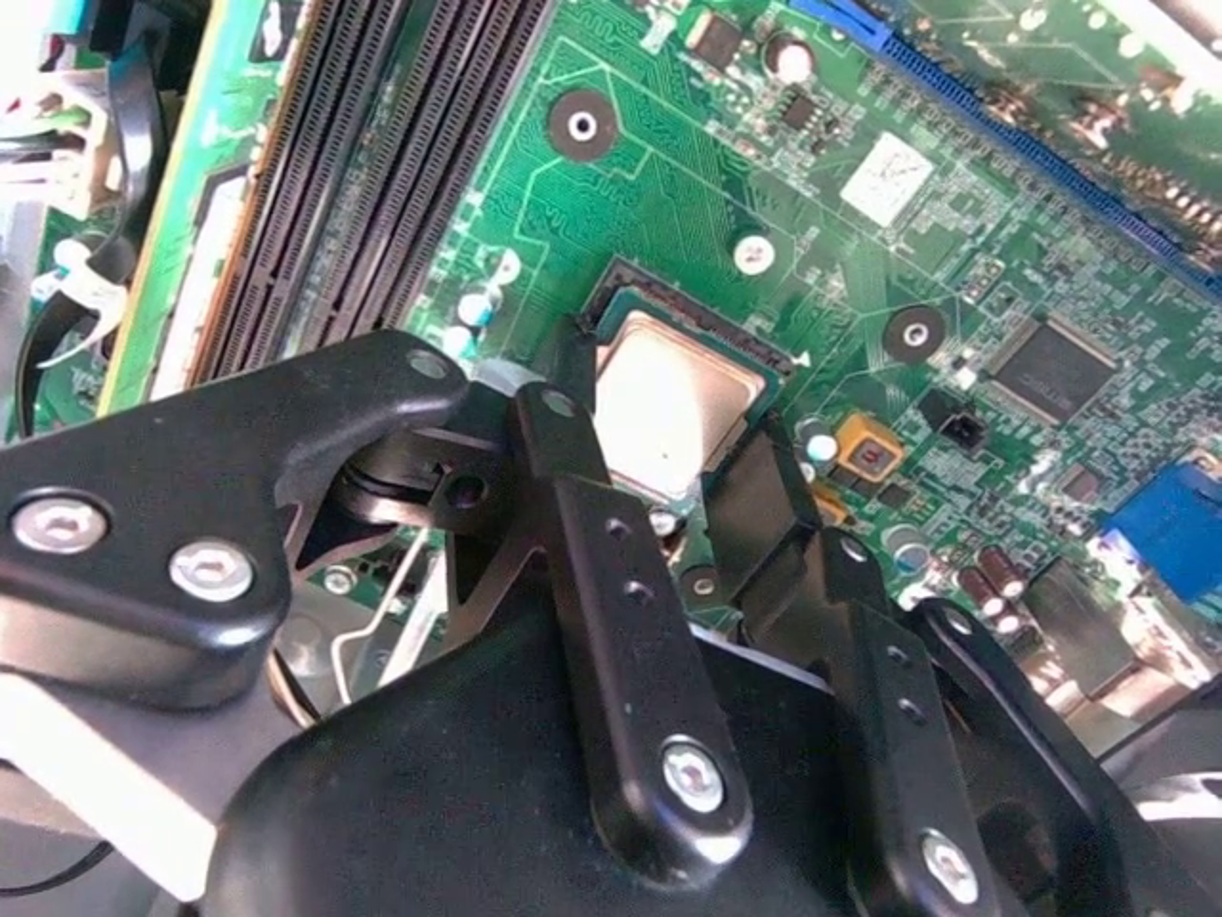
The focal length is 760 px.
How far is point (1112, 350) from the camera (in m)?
0.149
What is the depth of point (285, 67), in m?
0.117
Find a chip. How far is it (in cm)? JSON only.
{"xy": [1051, 371], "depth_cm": 15.2}
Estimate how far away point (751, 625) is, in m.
0.124
